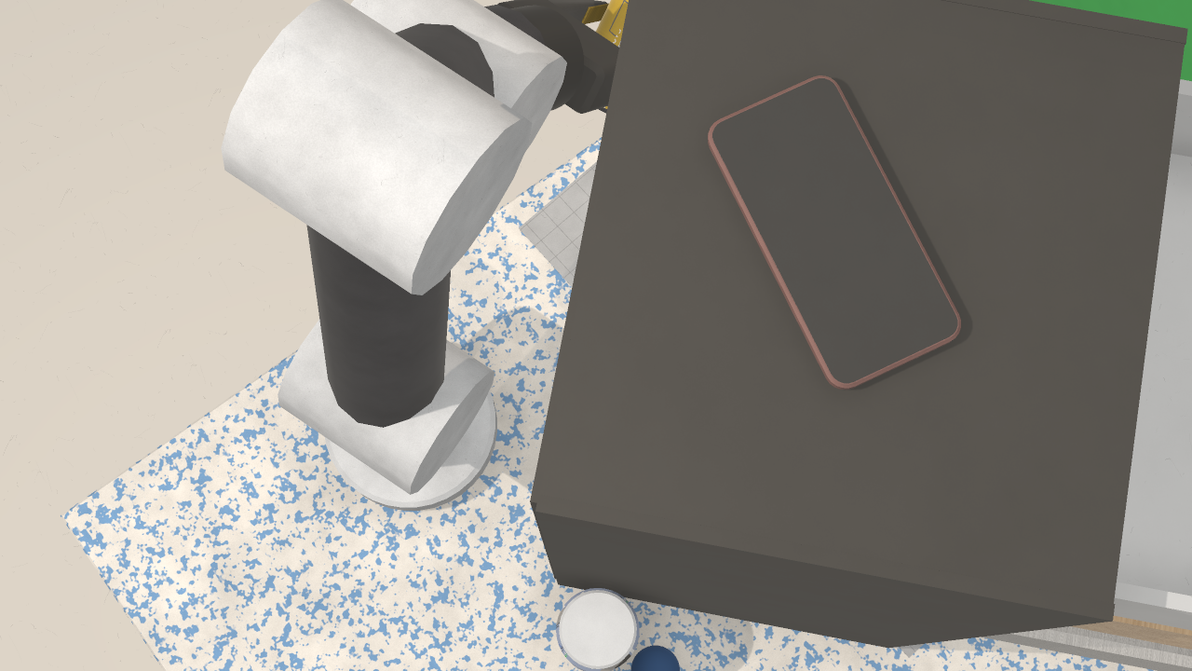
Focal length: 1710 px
Say which is more distant from the camera: the phone at (833, 232) or the jar at (597, 630).
The jar.
In the real world, how long is the phone at (833, 232)?
Approximately 14.9 centimeters.
In the real world, how wide is the phone at (833, 232)?
Approximately 7.2 centimeters.
